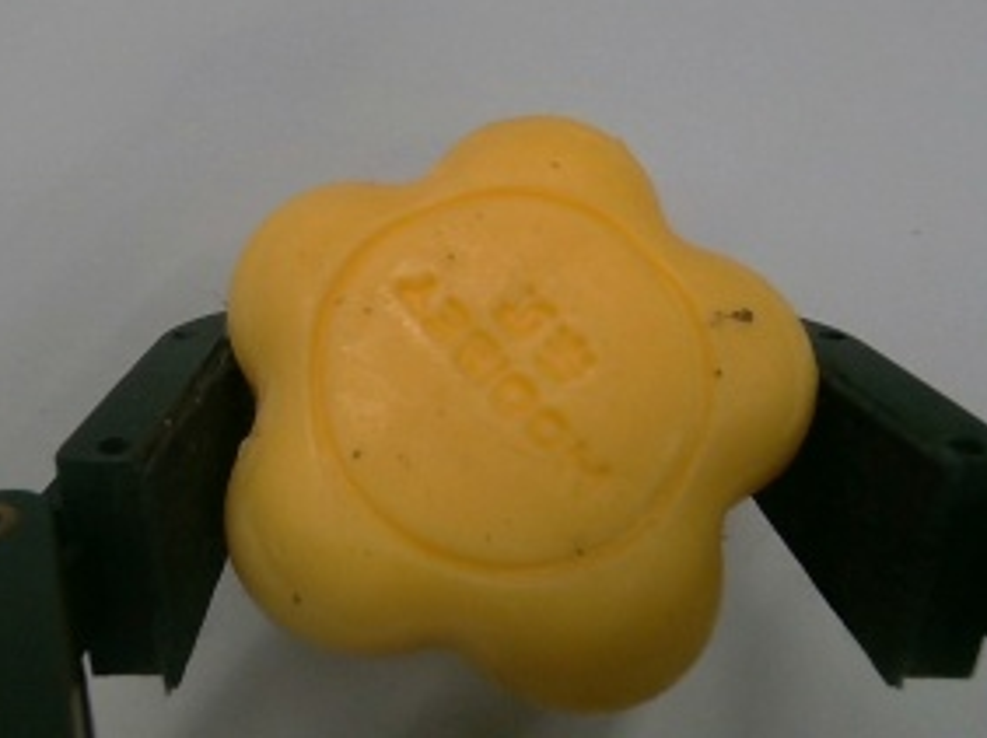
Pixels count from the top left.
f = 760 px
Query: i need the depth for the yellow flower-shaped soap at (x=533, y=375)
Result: 69 mm
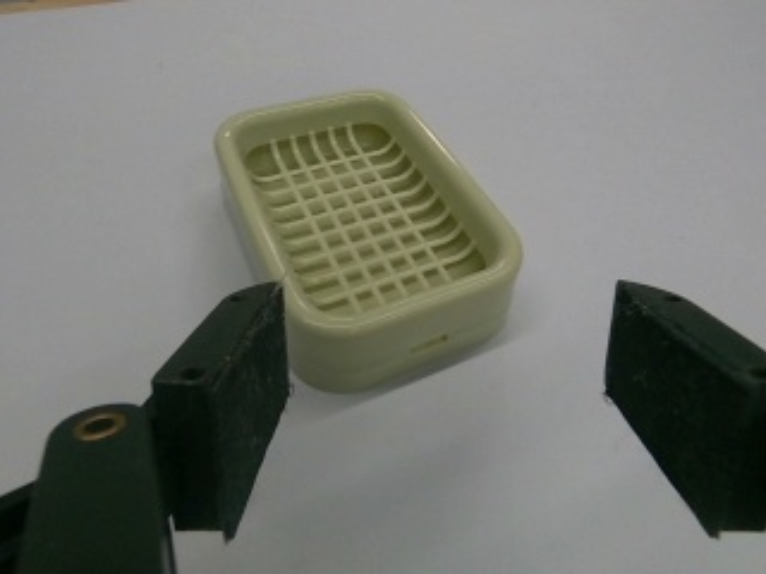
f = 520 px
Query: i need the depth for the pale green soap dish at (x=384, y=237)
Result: 199 mm
